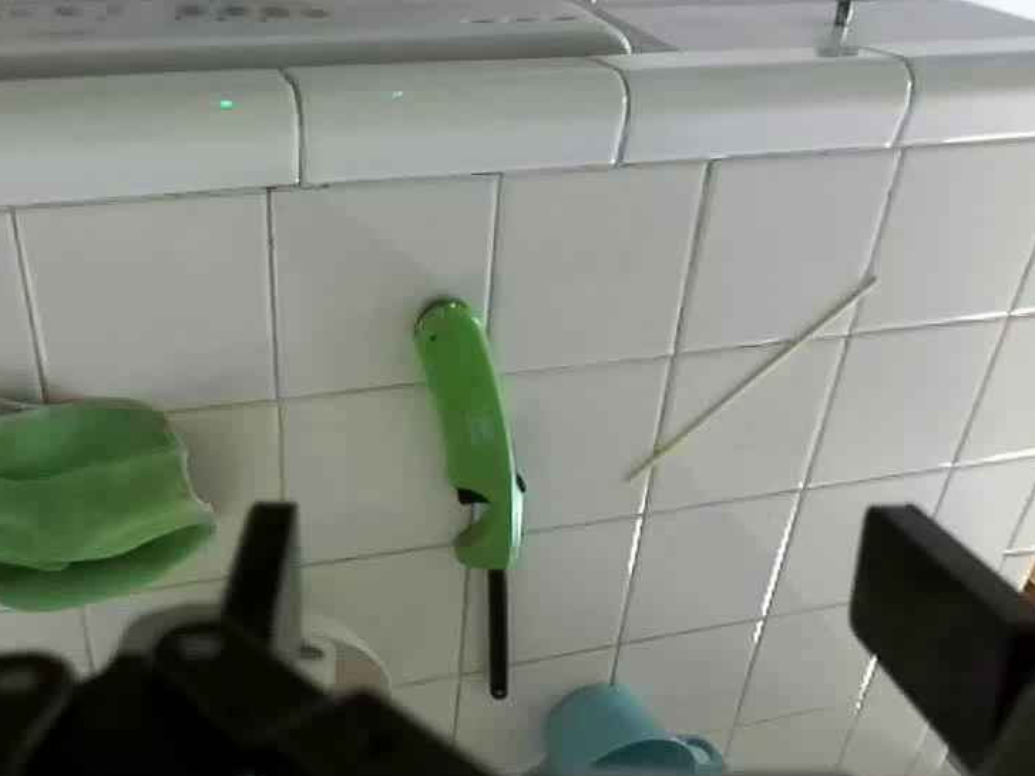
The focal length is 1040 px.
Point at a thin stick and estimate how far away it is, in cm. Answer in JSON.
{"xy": [870, 281], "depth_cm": 59.0}
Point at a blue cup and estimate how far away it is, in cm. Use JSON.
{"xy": [604, 736], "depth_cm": 68.0}
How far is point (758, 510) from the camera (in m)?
0.666
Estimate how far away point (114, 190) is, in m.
0.449
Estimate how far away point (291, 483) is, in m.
0.560
